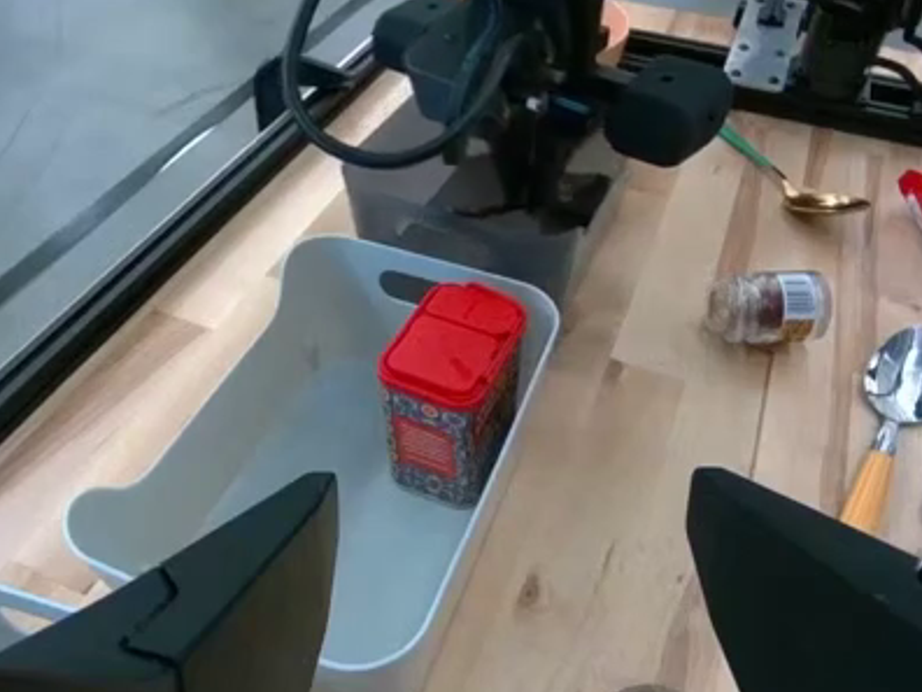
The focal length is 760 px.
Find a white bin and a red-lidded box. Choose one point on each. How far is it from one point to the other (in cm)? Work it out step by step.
White bin: pixel (289, 422), depth ≈ 39.5 cm
Red-lidded box: pixel (450, 359), depth ≈ 31.3 cm
Gap in the image plane ≈ 9.0 cm
Depth gap = 39.5 − 31.3 = 8.2 cm
Straight-line distance = √(gap in the image plane² + depth gap²) = √(9.0² + 8.2²) = 12.2 cm
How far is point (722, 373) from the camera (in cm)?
42.6
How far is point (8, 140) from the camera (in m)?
2.29
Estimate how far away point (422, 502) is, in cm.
36.3
